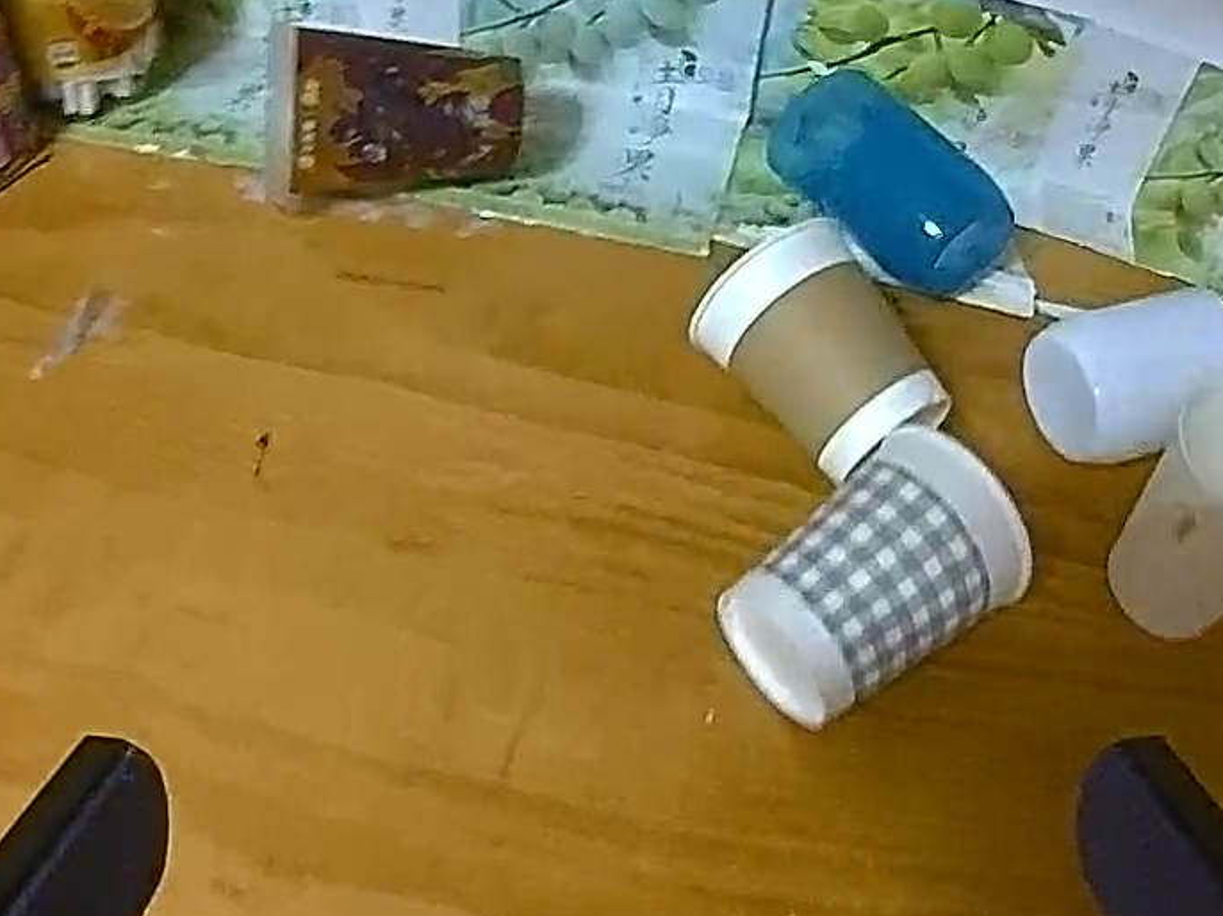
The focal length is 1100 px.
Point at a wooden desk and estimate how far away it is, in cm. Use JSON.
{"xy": [289, 670], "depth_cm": 35.3}
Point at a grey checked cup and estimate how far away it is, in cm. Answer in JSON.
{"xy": [872, 576], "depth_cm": 32.3}
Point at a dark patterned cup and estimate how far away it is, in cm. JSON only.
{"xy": [405, 113], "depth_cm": 45.1}
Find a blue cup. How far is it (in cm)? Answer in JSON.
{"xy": [890, 184], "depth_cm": 45.4}
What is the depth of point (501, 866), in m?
0.319
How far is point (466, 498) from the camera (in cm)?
40.1
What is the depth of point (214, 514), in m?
0.389
